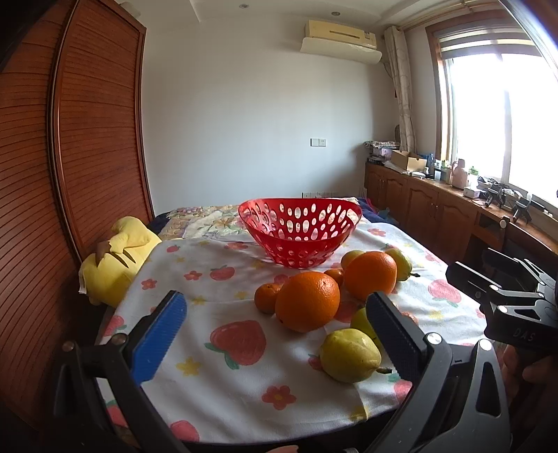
Which is at less depth: the point at (271,144) or the point at (329,227)? It's the point at (329,227).
If you stretched a string from the point at (312,224) straight to the point at (143,327), how long would it be? Round it. Straight line: 48 cm.
What's the depth of the point at (239,154) in this frame? Round it. It's roughly 213 cm from the lens.
which one closer to camera, the point at (419,175) or the point at (402,234)? Should be the point at (402,234).
